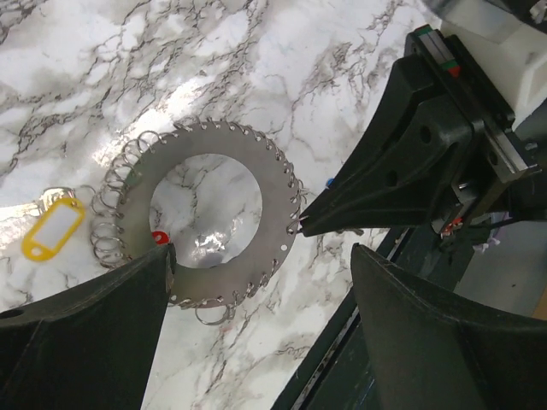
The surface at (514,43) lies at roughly 0.112 m from the camera.
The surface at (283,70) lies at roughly 0.351 m from the camera.
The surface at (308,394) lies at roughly 0.344 m from the camera.
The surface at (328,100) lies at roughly 0.383 m from the camera.
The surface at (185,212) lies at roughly 0.286 m from the camera.
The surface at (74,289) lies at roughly 0.093 m from the camera.
